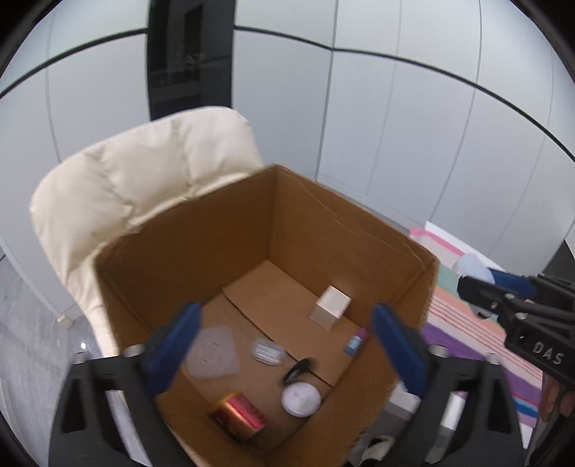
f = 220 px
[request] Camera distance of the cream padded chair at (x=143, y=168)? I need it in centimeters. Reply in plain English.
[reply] From the lens, the cream padded chair at (x=143, y=168) is about 33.3 cm away.
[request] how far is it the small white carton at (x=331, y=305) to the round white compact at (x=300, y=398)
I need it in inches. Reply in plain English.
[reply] From the small white carton at (x=331, y=305) to the round white compact at (x=300, y=398) it is 6.2 in.
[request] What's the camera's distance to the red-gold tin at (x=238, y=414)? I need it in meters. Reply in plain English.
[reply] The z-distance from the camera to the red-gold tin at (x=238, y=414) is 0.209 m.
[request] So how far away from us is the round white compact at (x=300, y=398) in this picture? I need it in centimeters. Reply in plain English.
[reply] Seen from the camera, the round white compact at (x=300, y=398) lies at a depth of 25.8 cm.
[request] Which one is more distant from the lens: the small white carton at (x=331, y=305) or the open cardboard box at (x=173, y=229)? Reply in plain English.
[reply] Seen from the camera, of the small white carton at (x=331, y=305) and the open cardboard box at (x=173, y=229) the further one is the small white carton.
